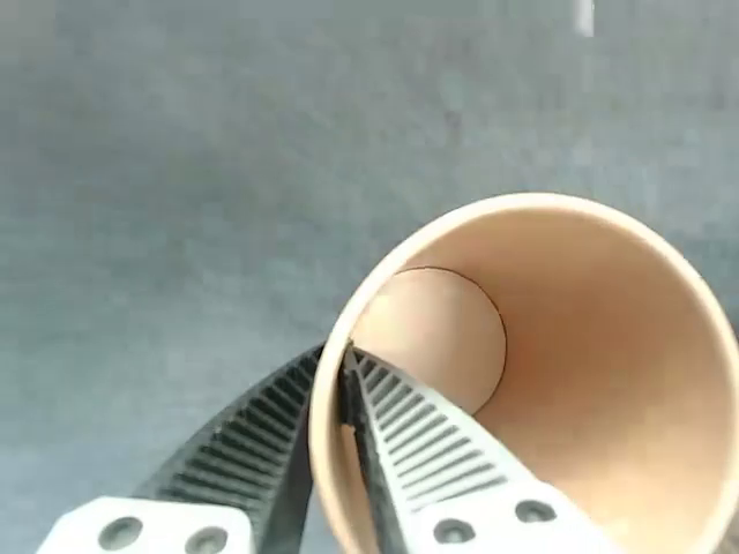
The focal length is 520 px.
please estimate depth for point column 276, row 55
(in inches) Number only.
11.0
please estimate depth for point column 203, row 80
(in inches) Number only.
11.1
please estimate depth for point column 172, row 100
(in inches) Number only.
11.0
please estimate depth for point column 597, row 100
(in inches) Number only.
10.1
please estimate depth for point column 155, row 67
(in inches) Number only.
11.2
